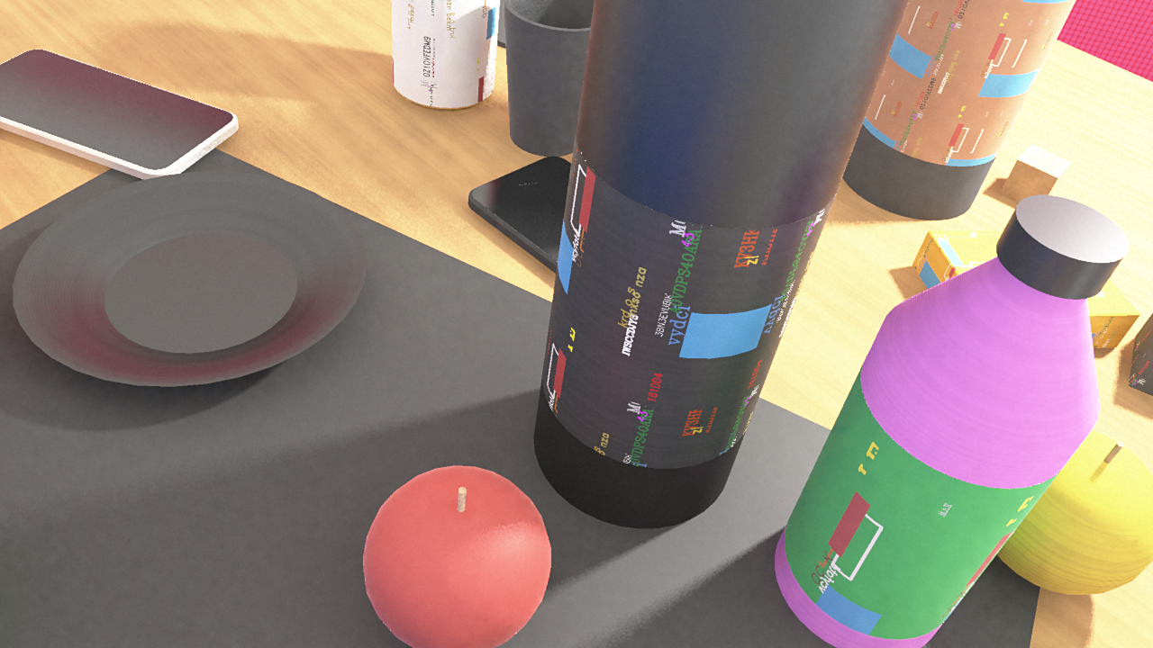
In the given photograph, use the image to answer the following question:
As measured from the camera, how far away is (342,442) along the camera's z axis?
393 mm

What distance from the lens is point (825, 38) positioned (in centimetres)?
23.5

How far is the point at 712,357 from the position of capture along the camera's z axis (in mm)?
313

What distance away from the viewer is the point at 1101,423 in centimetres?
45.9

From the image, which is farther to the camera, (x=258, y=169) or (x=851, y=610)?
(x=258, y=169)

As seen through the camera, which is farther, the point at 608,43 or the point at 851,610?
the point at 851,610

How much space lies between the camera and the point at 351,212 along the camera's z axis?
0.507 m

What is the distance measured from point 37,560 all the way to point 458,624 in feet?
0.538

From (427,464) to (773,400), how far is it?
0.167 metres

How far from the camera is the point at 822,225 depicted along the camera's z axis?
0.984 ft

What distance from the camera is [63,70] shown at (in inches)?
22.03

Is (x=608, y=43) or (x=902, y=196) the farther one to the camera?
(x=902, y=196)

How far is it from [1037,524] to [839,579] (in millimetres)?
84

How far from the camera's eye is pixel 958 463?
0.899 feet

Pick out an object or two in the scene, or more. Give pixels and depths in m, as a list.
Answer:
- cup [546, 71]: 0.526 m
- block [1035, 175]: 0.584 m

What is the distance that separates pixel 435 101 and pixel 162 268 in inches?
8.24

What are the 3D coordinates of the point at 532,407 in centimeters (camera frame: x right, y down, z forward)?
(-2.0, 3.8, 42.0)

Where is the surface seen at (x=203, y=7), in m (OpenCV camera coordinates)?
(-0.264, -0.224, 0.657)
